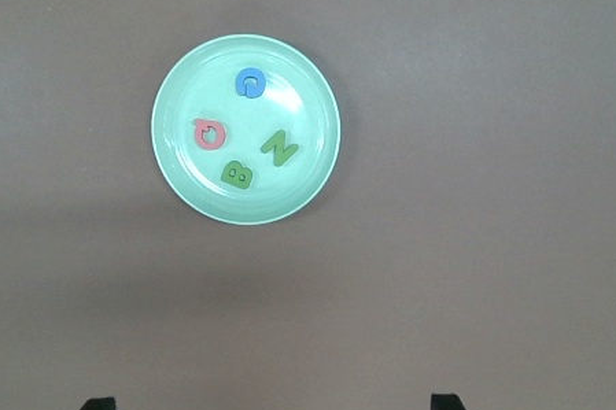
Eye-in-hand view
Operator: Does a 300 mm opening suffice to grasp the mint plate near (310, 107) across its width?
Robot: Yep
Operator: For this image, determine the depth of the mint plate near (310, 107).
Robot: The depth of the mint plate near (310, 107) is 570 mm.
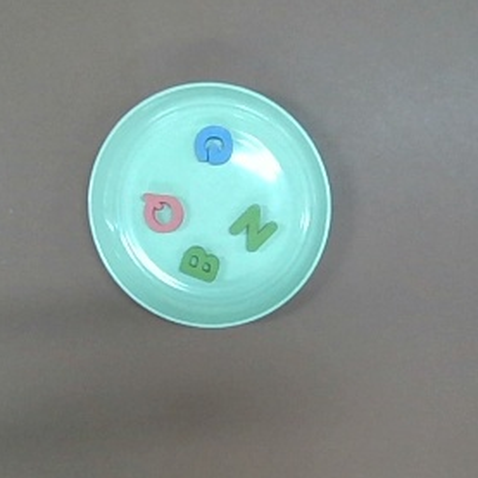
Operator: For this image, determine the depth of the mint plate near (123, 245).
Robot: The depth of the mint plate near (123, 245) is 563 mm.
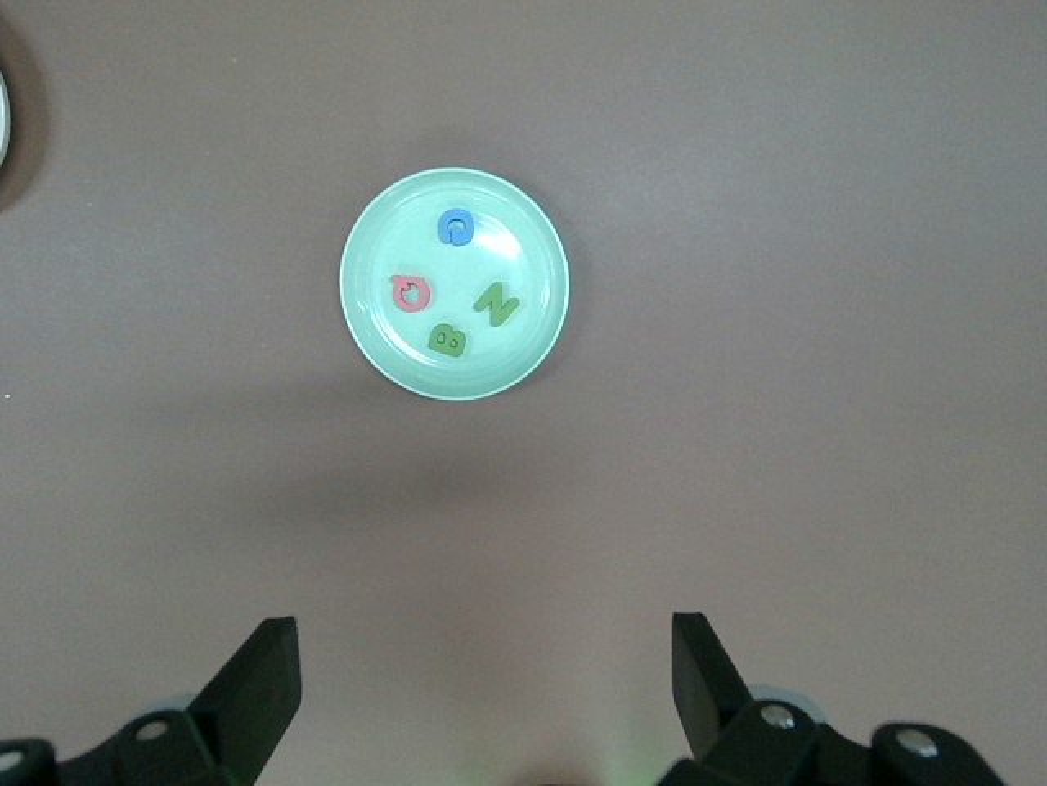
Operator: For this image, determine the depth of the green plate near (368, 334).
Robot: The depth of the green plate near (368, 334) is 561 mm.
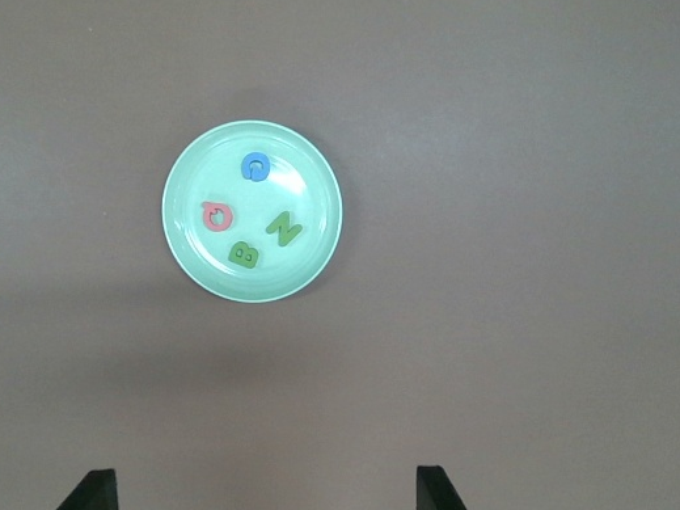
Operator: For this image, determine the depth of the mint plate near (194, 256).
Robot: The depth of the mint plate near (194, 256) is 577 mm.
